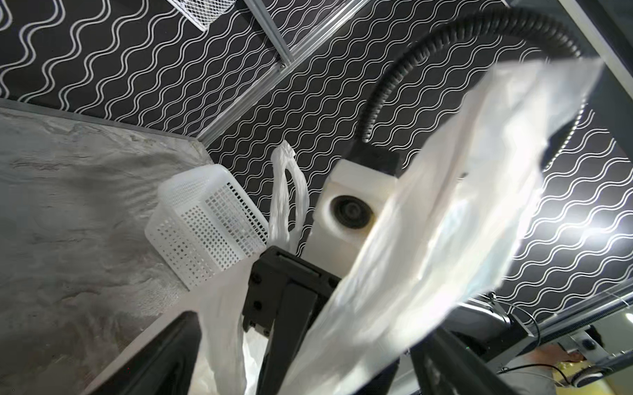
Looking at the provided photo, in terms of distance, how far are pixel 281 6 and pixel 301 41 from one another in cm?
17.2

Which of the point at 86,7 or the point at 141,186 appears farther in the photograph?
the point at 141,186

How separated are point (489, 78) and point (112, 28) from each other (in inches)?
21.31

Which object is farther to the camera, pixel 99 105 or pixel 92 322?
pixel 99 105

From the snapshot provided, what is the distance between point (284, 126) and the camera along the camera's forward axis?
30.78 inches

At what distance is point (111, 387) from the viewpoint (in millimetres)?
59

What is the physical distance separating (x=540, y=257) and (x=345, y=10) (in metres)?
0.864

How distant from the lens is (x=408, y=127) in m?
0.708

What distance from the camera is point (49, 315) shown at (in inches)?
10.18

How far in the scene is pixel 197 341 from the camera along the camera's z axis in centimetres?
9.7

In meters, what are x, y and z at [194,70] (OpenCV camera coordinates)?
(-0.299, -0.291, 0.554)

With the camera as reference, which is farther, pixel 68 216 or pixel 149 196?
pixel 149 196

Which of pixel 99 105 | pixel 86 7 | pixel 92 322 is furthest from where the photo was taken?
pixel 99 105

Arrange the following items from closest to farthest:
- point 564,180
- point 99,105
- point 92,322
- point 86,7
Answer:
point 92,322 → point 86,7 → point 99,105 → point 564,180

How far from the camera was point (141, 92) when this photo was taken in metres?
0.506

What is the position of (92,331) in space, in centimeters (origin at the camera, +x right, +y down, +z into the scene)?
(-28.0, 15.7, 28.5)

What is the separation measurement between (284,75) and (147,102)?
0.408 meters

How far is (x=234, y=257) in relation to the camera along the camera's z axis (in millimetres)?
605

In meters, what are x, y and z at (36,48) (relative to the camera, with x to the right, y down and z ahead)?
(-0.412, -0.204, 0.319)

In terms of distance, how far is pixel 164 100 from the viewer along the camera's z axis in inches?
22.44

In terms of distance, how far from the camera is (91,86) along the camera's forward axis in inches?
16.47

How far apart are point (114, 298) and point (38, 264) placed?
0.092m

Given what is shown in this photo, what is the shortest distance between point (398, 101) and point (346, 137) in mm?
178
